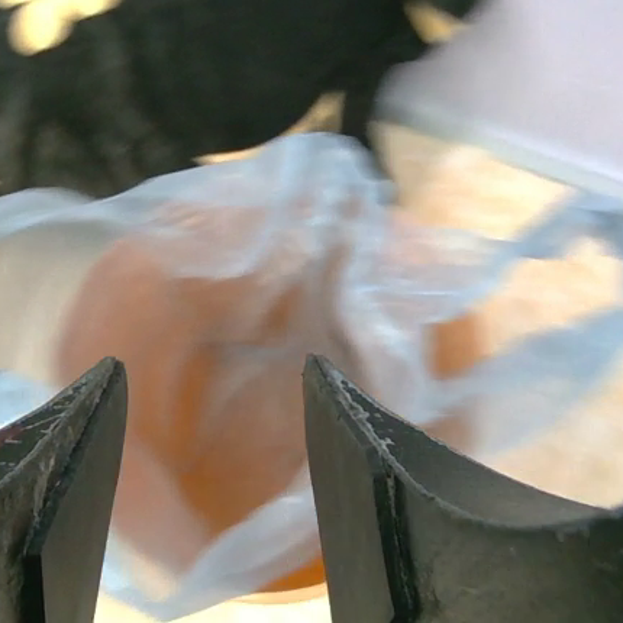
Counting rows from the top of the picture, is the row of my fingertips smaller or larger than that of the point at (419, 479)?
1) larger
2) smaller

2

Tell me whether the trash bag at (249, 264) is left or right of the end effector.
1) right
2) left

1

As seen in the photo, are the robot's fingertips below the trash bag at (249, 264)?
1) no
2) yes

2

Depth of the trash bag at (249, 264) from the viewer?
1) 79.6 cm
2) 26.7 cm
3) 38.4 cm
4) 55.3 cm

3

